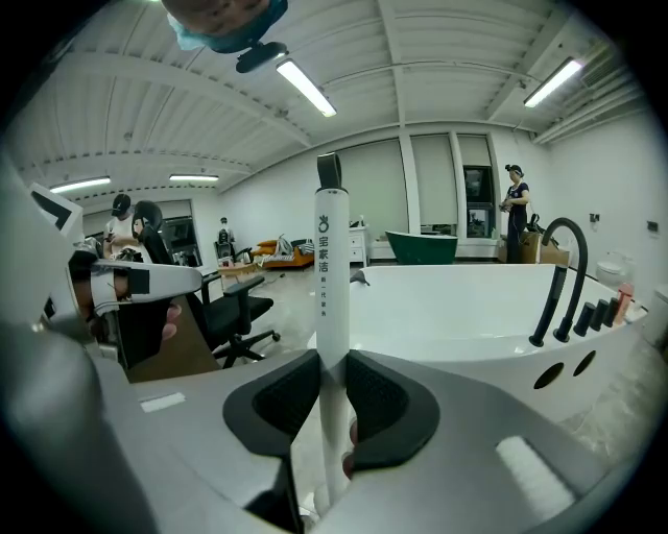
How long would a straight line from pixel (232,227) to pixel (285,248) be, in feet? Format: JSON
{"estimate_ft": 8.9}
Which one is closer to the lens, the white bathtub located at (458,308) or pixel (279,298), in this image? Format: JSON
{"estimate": "white bathtub located at (458,308)"}
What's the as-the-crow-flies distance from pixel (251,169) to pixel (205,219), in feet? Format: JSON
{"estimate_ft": 6.8}
